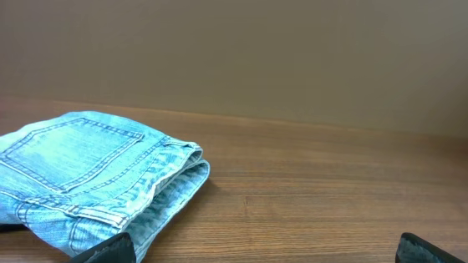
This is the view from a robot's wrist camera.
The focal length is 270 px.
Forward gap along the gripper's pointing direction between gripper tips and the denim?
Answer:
roughly 19.7 cm
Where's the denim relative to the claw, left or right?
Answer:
left
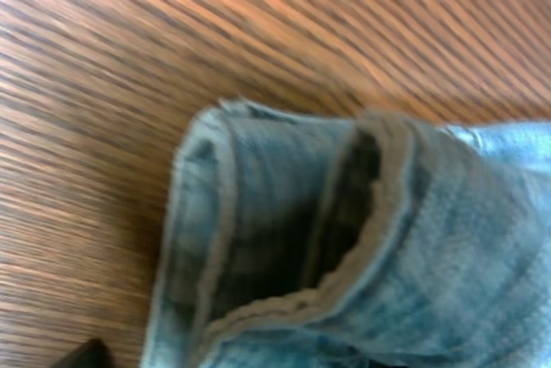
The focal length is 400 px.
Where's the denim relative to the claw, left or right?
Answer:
right
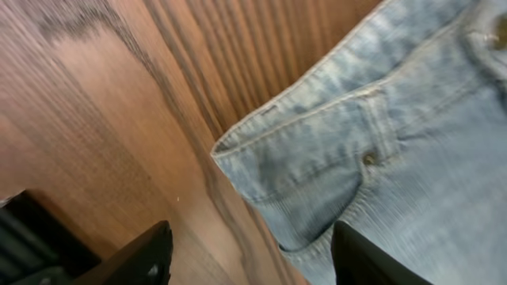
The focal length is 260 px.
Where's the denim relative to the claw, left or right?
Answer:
right
